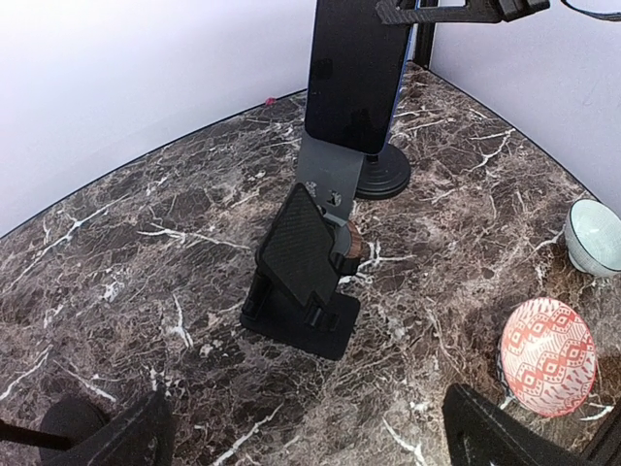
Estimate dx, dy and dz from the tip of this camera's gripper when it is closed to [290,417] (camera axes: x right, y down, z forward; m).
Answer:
(-0.014, 0.119, 0.189)

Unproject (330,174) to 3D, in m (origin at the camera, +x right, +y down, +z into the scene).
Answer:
(0.027, -0.058, 0.318)

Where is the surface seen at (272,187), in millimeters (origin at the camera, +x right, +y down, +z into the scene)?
(-42, -64, 454)

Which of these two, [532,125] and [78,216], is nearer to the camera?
[78,216]

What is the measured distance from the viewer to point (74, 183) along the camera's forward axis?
20.25 inches

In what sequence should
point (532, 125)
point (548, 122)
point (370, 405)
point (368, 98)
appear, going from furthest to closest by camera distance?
1. point (532, 125)
2. point (548, 122)
3. point (370, 405)
4. point (368, 98)

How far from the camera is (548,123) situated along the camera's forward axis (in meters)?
0.503

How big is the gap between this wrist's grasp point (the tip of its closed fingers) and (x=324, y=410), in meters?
0.222

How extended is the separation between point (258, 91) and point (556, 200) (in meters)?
0.555

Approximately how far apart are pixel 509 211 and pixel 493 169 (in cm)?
8.4

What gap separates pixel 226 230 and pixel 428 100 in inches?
17.36

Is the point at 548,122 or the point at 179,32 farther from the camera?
the point at 548,122

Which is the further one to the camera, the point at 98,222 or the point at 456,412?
the point at 98,222

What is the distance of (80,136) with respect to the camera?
46.5cm

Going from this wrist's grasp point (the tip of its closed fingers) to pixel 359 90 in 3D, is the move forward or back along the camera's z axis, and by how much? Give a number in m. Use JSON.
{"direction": "forward", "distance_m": 0.140}

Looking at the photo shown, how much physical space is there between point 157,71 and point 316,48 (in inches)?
14.67

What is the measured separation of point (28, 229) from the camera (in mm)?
456

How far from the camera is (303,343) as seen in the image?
12.55 inches

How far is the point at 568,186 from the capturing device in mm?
421

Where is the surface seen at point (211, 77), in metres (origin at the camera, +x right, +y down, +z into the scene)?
(-0.161, -0.276, 0.527)

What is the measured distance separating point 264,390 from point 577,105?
667 millimetres

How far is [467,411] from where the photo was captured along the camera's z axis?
7.7 centimetres

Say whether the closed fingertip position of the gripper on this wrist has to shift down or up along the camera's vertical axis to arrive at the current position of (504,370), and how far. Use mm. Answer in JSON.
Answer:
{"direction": "down", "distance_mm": 63}

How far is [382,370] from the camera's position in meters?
0.302

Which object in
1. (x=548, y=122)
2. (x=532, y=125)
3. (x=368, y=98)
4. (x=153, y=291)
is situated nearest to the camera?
(x=368, y=98)

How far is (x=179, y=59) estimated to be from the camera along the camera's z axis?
0.474m

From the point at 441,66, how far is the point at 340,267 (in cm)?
67.5
